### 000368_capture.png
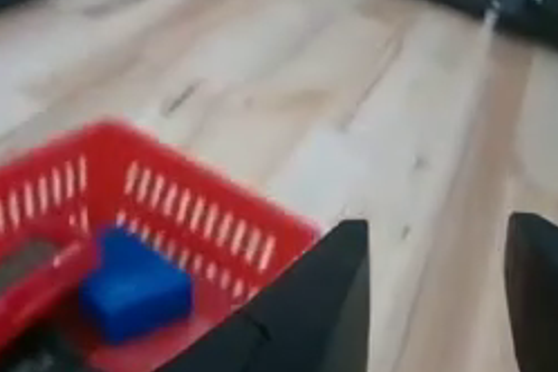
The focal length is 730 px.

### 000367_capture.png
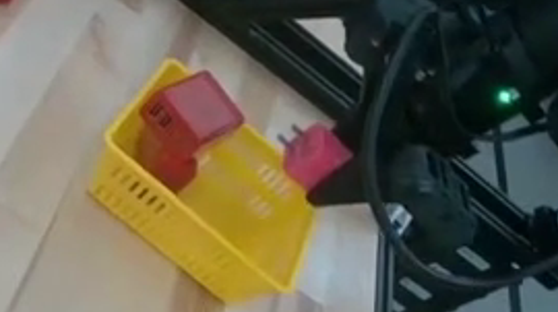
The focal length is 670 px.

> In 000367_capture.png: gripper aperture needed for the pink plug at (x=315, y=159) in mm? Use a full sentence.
The physical width of the pink plug at (x=315, y=159) comes out to 42 mm.
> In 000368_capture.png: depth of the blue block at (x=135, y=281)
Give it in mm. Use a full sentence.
The blue block at (x=135, y=281) has a depth from the camera of 273 mm.
